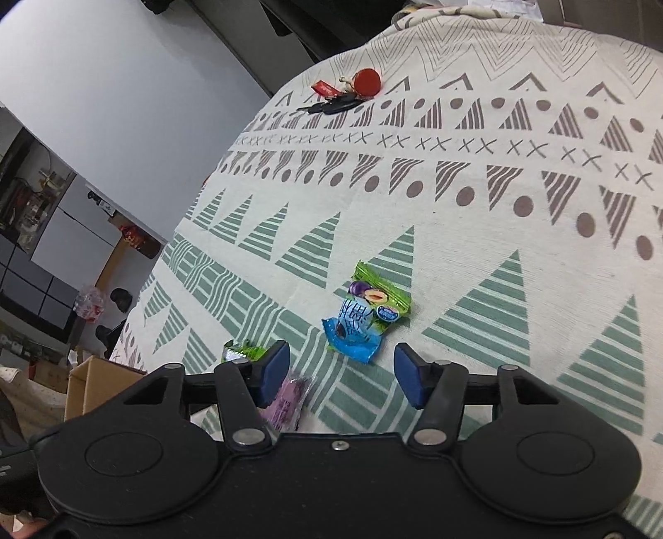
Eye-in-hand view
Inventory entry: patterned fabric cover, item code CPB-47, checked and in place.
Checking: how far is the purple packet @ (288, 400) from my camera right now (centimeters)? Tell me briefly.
Maybe 19.6 cm.
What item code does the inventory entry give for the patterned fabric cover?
The item code given for the patterned fabric cover is CPB-47.
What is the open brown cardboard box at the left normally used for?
A cardboard box is normally used for storing or carrying things.
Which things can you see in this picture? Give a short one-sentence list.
There is a black gripper with blue fingertips, a patterned cloth, some small colourful wrapped packets, a cardboard box, and a few red and black items near the far end of the cloth.
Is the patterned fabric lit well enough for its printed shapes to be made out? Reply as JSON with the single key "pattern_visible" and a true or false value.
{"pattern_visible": true}
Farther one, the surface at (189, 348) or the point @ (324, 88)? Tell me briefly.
The point @ (324, 88) is further.
